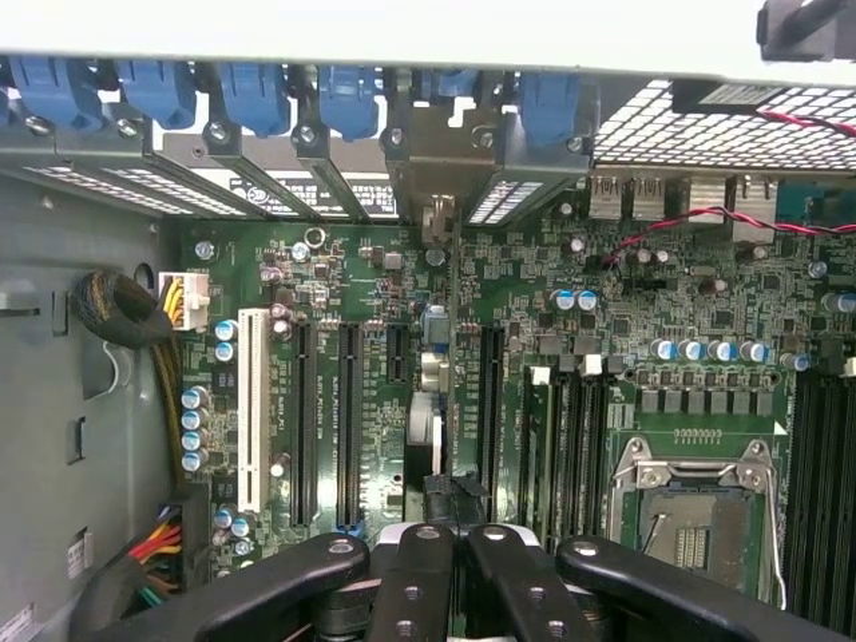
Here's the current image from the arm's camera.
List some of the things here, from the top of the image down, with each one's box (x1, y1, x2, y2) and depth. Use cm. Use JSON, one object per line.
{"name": "blue plastic clip", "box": [9, 56, 103, 131], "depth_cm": 10.5}
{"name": "blue plastic clip", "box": [115, 60, 197, 130], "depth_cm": 10.6}
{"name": "blue plastic clip", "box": [219, 63, 292, 138], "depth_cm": 10.6}
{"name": "blue plastic clip", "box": [318, 66, 379, 142], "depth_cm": 10.8}
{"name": "blue plastic clip", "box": [436, 70, 479, 98], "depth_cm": 11.1}
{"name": "blue plastic clip", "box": [519, 72, 579, 148], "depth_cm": 10.7}
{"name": "green motherboard", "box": [182, 213, 853, 602], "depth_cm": 23.5}
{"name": "black cable bundle", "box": [71, 270, 183, 484], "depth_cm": 16.8}
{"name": "white power connector", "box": [158, 272, 210, 332], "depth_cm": 21.2}
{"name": "blue capacitor", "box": [576, 290, 598, 312], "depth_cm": 22.5}
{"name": "white PCI slot", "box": [237, 309, 270, 514], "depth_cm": 21.9}
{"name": "blue capacitor", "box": [214, 320, 238, 341], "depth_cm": 22.4}
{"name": "black RAM slot", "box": [387, 322, 411, 384], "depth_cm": 22.9}
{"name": "black RAM slot", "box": [337, 324, 364, 527], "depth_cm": 23.0}
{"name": "black RAM slot", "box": [290, 324, 318, 526], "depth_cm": 23.2}
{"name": "black RAM slot", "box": [477, 326, 504, 522], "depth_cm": 23.0}
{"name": "black RAM slot", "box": [784, 372, 856, 637], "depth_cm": 23.9}
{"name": "blue capacitor", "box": [181, 385, 210, 409], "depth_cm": 22.4}
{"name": "blue capacitor", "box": [182, 449, 207, 472], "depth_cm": 22.5}

